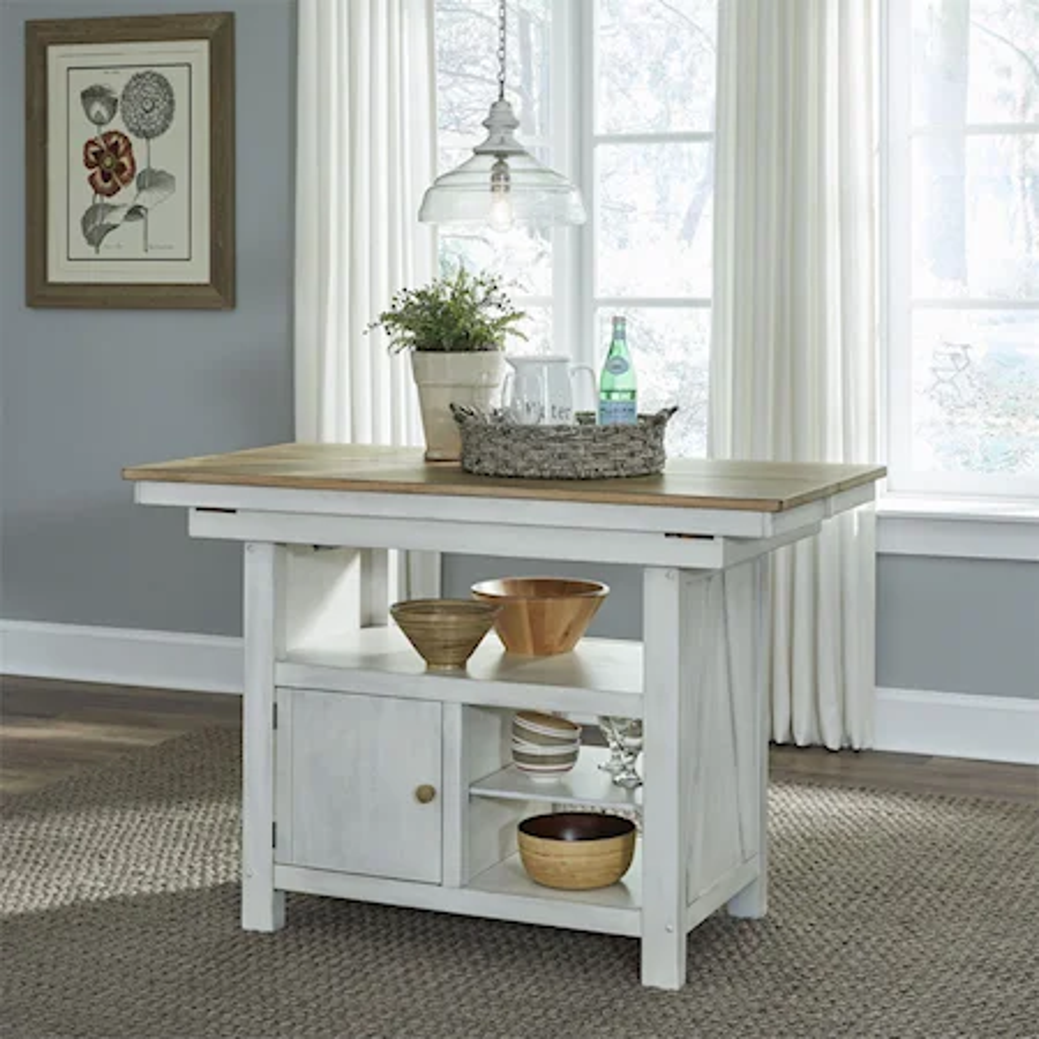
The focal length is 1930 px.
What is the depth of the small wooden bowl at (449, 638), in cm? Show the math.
Edges: (389, 612), (496, 612)
Real span ≈ 18.7 cm
Span in the image = 496 - 389 = 107 px
Distance = focal length × real span / span in the image = 1930 × 18.7 / 107 = 337.3 cm
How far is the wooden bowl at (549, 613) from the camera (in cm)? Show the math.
Edges: (471, 592), (609, 592)
Real span ≈ 24.9 cm
Span in the image = 609 - 471 = 138 px
Distance = focal length × real span / span in the image = 1930 × 24.9 / 138 = 348.2 cm
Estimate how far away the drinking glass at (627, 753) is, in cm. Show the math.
Edges: (629, 719), (626, 788)
Real span ≈ 12.2 cm
Span in the image = √((629 - 626)² + (788 - 719)²) = 69 px
Distance = focal length × real span / span in the image = 1930 × 12.2 / 69 = 341.2 cm
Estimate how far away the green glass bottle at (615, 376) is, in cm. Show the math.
Edges: (617, 315), (617, 424)
Real span ≈ 19.3 cm
Span in the image = 424 - 315 = 109 px
Distance = focal length × real span / span in the image = 1930 × 19.3 / 109 = 341.7 cm
